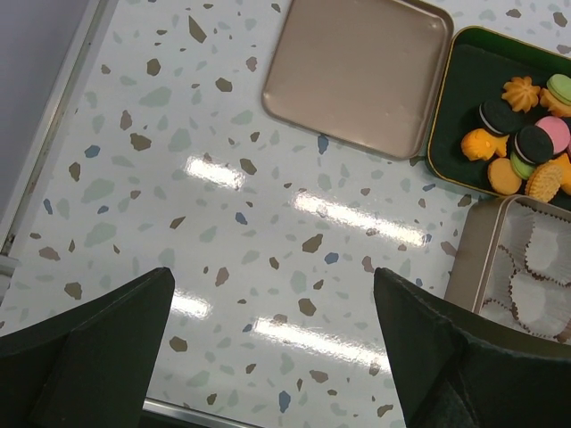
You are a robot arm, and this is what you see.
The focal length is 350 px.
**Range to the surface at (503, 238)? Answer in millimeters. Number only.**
374

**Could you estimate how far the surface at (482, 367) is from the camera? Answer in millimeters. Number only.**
67

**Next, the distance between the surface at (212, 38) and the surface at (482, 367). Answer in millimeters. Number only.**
397

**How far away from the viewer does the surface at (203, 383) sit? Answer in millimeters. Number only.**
349

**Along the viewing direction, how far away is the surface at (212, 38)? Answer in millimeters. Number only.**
373

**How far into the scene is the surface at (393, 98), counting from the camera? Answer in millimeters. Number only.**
392

